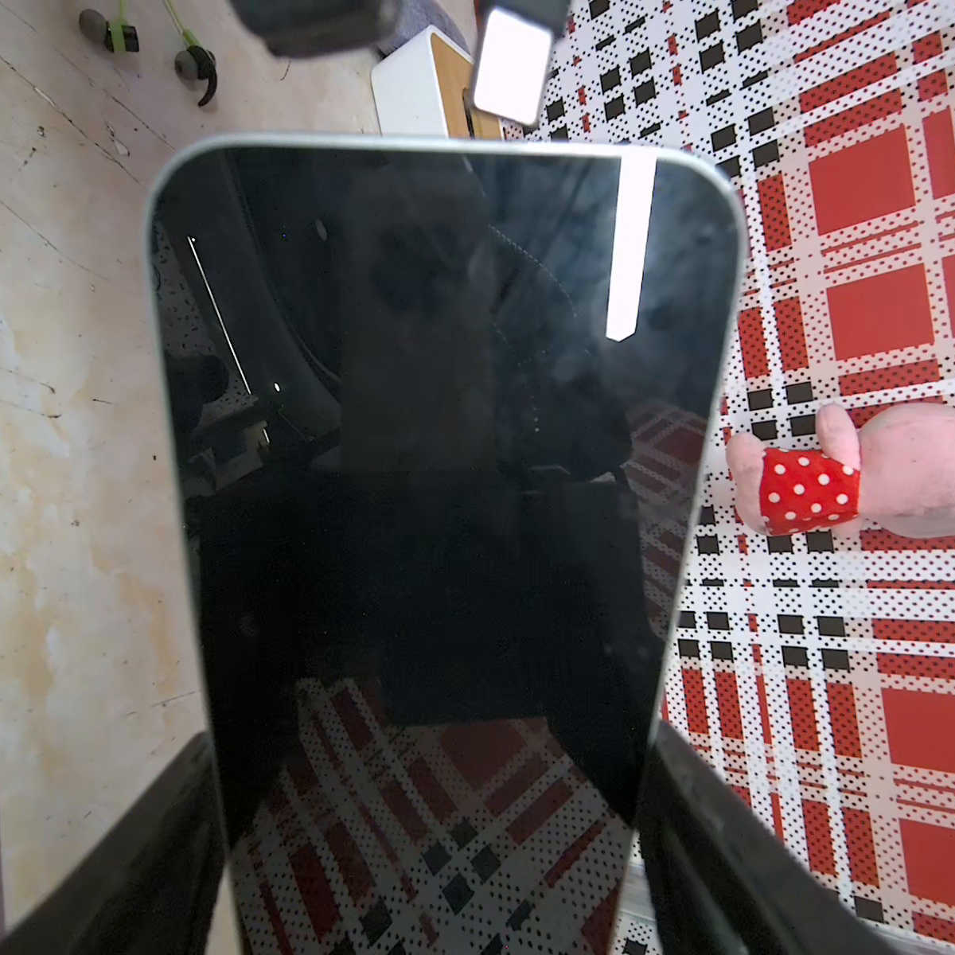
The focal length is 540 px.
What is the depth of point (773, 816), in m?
0.562
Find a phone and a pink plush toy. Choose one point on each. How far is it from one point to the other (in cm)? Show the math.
Phone: at (458, 313), depth ≈ 6.9 cm
Pink plush toy: at (921, 472), depth ≈ 40.5 cm
Difference in the image plane ≈ 37.2 cm
Depth difference = 40.5 - 6.9 = 33.6 cm
Distance = √(difference in the image plane² + depth difference²) = √(37.2² + 33.6²) = 50.1 cm
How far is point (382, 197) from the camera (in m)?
0.065
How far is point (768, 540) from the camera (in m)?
0.560
